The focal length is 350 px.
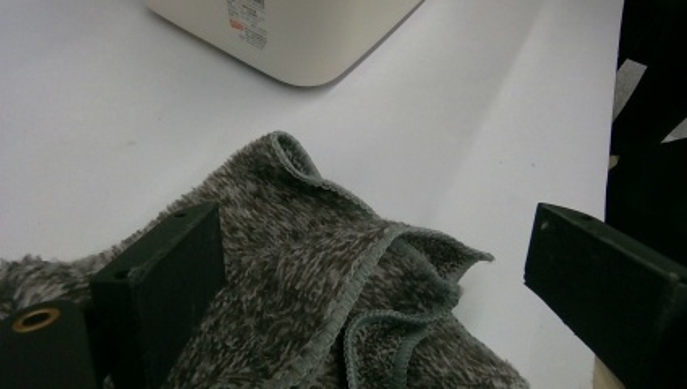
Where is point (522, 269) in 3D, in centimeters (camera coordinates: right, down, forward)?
(9.2, 3.9, 18.0)

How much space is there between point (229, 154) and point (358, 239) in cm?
10.6

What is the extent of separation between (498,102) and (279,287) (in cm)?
20.7

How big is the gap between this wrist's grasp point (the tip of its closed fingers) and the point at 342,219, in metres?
0.047

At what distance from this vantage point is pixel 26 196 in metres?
0.167

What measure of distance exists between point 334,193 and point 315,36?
0.088 metres

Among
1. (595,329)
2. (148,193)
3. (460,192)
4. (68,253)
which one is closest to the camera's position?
(595,329)

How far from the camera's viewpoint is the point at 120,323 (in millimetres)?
60

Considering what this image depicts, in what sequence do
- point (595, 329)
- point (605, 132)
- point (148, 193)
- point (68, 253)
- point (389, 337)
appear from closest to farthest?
point (595, 329), point (389, 337), point (68, 253), point (148, 193), point (605, 132)

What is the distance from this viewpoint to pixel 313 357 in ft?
0.345

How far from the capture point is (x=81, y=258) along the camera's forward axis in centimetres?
15.4

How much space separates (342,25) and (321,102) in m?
0.052

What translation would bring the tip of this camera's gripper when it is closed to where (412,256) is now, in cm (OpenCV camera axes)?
(1.8, 1.7, 2.7)

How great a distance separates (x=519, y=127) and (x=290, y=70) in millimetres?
157

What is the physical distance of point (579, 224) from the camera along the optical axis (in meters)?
0.079

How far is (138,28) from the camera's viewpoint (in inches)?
9.60

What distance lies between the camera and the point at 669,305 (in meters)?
0.061

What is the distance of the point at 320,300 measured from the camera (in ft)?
0.380

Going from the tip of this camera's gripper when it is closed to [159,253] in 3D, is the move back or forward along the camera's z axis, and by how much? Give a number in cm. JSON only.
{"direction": "back", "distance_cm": 4.7}

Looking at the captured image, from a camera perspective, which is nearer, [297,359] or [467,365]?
[297,359]

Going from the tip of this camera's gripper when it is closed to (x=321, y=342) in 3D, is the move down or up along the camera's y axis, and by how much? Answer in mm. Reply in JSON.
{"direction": "down", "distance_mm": 38}

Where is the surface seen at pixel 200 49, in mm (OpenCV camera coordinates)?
(-98, -99, 240)

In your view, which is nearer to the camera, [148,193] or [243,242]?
[243,242]

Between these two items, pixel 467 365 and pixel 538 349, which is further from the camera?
pixel 538 349

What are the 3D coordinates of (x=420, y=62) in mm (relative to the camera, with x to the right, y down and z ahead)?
(58, -99, 264)

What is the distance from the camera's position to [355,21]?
198mm
